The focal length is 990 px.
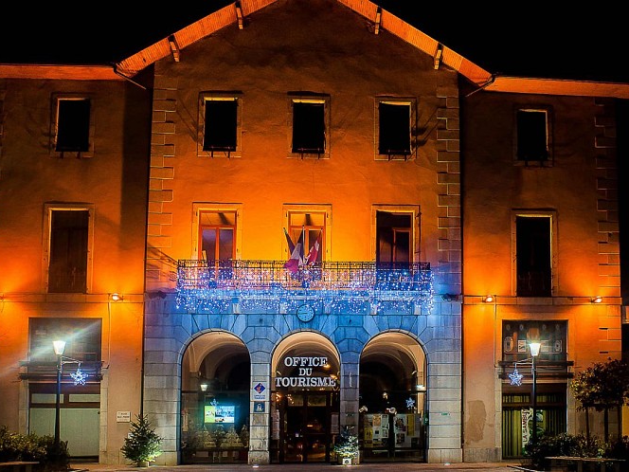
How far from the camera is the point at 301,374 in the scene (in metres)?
32.2

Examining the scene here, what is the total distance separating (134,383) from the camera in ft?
103

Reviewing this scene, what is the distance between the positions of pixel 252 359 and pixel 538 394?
30.6 feet

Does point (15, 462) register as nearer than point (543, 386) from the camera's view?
Yes

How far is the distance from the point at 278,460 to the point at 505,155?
1246cm

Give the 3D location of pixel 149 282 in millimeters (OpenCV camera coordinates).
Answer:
(-5272, 1496, 31463)

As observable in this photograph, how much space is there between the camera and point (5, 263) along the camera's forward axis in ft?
104

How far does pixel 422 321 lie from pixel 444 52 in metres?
8.80

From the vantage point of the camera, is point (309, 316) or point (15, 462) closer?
point (15, 462)

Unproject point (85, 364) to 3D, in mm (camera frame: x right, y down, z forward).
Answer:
(-7322, 4109, 31531)

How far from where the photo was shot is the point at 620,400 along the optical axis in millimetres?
30460

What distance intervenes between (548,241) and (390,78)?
7.52 m

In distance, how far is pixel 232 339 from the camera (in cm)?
3280

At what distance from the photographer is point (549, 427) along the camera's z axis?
32.3m

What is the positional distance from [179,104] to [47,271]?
690cm

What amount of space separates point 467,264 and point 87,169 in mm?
12816

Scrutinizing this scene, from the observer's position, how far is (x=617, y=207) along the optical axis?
33304mm

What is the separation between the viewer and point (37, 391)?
103ft

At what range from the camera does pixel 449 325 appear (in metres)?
32.0

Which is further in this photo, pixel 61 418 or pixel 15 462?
pixel 61 418

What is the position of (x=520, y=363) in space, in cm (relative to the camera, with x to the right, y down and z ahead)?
(669, 414, 3230)
